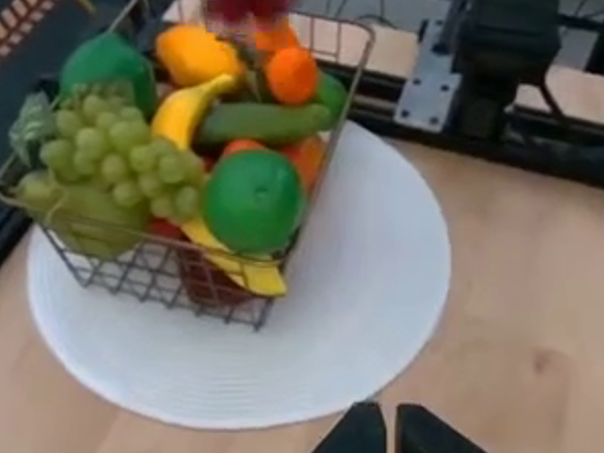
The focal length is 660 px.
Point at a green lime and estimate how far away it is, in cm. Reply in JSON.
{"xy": [255, 187], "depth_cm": 40.3}
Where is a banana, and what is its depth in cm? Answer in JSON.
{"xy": [179, 114], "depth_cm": 50.6}
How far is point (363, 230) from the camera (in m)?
0.60
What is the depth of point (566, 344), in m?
0.55
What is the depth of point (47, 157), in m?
0.44
